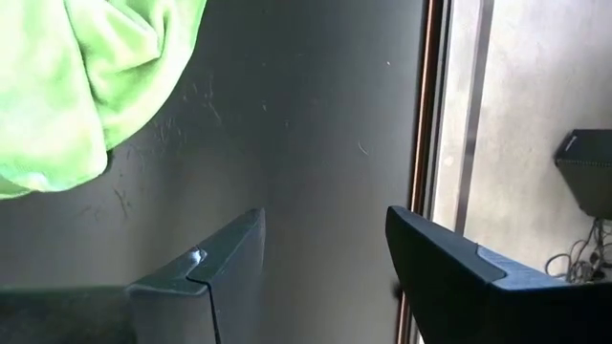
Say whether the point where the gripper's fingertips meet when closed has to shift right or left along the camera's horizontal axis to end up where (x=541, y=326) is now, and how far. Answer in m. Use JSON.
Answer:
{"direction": "right", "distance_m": 0.026}

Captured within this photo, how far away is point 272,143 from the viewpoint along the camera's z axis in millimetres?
346

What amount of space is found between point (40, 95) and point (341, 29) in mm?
298

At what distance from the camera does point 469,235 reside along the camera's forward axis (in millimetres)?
1674

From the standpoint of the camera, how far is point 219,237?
0.262 ft

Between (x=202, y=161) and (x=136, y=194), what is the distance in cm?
6.9

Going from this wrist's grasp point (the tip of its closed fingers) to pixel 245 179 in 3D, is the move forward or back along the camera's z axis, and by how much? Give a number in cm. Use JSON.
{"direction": "forward", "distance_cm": 23.0}

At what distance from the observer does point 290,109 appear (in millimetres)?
349

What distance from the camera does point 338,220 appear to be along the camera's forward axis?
1.284ft

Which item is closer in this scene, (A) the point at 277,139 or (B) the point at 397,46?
(A) the point at 277,139

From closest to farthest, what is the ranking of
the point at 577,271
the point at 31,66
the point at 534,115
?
the point at 31,66 → the point at 534,115 → the point at 577,271

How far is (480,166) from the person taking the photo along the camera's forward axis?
5.378 ft

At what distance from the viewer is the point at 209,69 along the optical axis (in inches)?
12.27

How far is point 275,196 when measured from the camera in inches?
14.01

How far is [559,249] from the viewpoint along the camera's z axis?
200.0 centimetres

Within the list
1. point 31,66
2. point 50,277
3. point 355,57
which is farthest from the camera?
point 355,57

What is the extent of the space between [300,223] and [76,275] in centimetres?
22.7

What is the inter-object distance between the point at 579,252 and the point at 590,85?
1.09 meters

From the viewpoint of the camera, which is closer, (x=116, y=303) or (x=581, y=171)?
(x=116, y=303)

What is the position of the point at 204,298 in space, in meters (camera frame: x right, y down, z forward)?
(-0.018, 0.023, 0.055)

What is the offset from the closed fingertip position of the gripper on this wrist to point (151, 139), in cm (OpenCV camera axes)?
(-15.8, -5.0, 19.0)

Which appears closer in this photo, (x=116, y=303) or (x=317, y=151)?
(x=116, y=303)

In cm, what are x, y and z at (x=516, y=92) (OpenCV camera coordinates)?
(114.9, -43.1, 167.3)

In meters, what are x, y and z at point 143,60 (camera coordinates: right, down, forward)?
(-0.138, -0.095, 0.266)

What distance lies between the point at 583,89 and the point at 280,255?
2368 mm

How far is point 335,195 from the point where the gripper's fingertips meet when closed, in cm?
27.8

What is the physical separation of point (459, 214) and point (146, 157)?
1658mm
